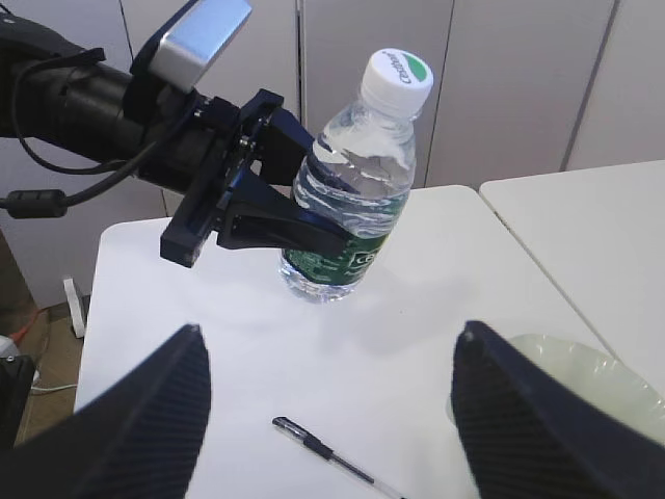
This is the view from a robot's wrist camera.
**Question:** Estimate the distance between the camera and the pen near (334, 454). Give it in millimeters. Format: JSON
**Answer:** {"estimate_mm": 501}

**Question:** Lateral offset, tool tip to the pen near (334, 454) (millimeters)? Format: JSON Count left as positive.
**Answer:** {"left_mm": -8}

